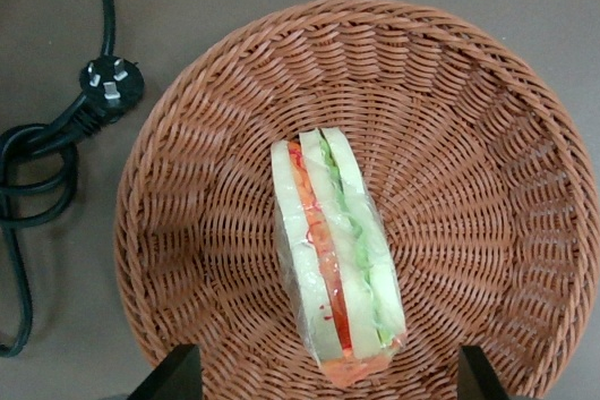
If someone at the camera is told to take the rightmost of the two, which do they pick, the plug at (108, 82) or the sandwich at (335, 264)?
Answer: the sandwich
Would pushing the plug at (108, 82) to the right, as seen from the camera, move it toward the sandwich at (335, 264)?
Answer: yes
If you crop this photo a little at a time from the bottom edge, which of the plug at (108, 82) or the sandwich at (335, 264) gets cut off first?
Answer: the sandwich
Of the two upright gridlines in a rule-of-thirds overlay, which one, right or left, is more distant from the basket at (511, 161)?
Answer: left
